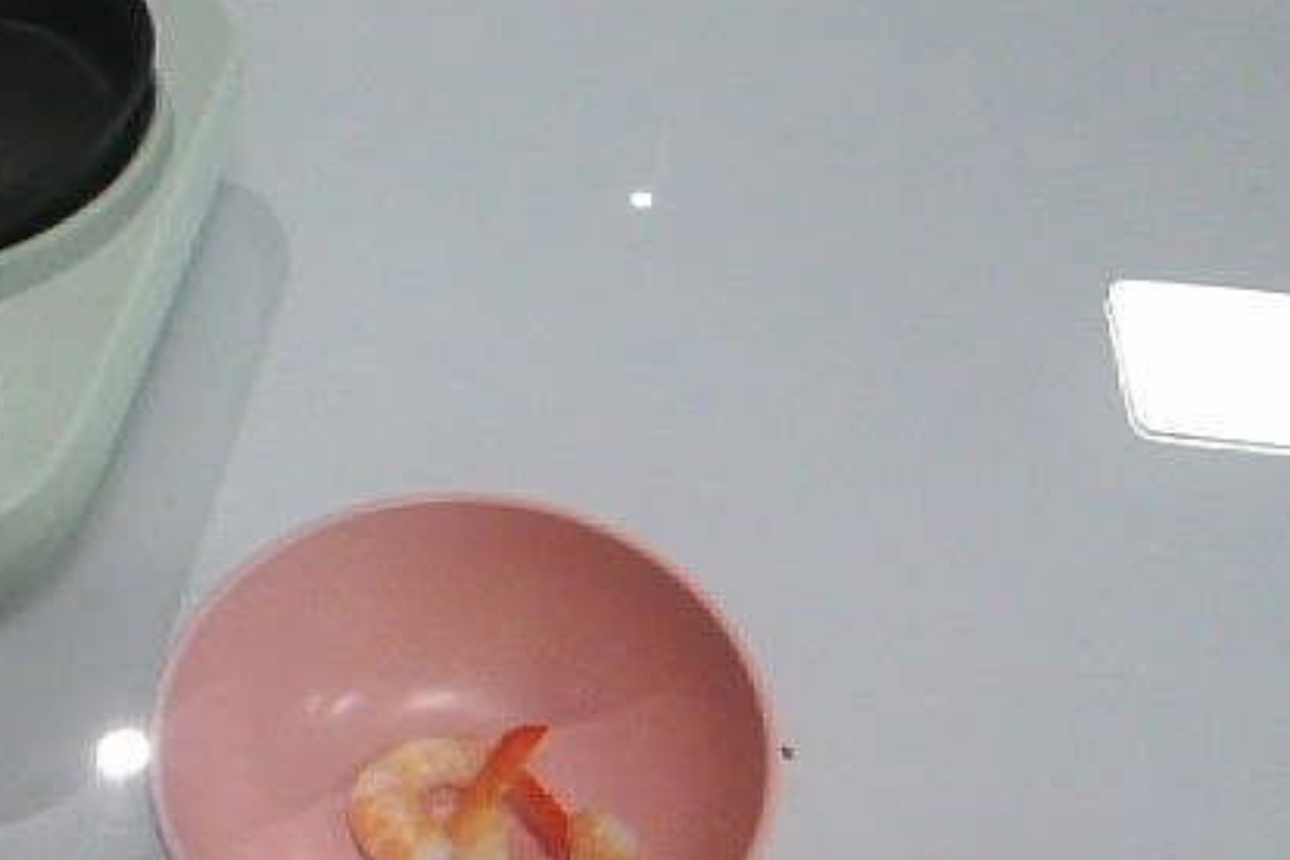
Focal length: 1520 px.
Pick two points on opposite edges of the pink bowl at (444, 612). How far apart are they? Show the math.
Physical size ~ 13.1 cm
Edge pixels: (154, 763), (777, 763)
Size in the image = 777 - 154 = 623 px
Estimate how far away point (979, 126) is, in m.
0.563
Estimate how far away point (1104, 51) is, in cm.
59.6
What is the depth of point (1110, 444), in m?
0.460
